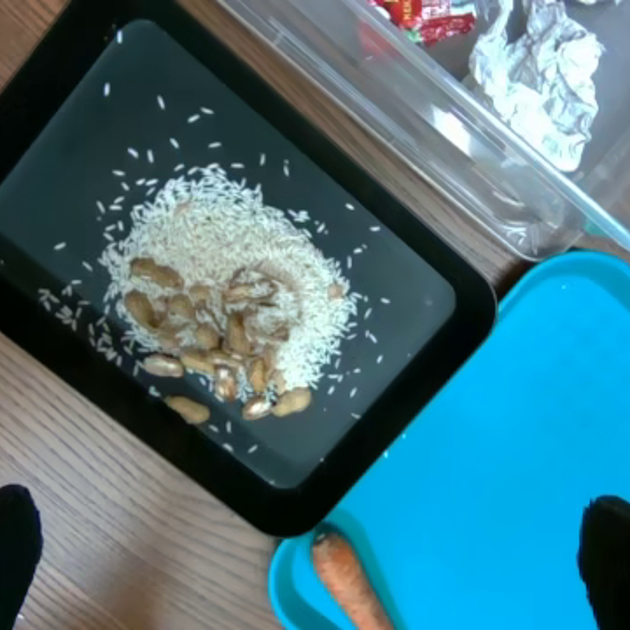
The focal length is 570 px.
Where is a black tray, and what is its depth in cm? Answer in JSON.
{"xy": [23, 181], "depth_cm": 31.9}
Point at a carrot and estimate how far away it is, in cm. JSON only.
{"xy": [338, 567], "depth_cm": 35.1}
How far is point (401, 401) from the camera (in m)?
0.339
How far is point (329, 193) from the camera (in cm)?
32.7
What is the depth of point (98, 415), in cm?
34.4
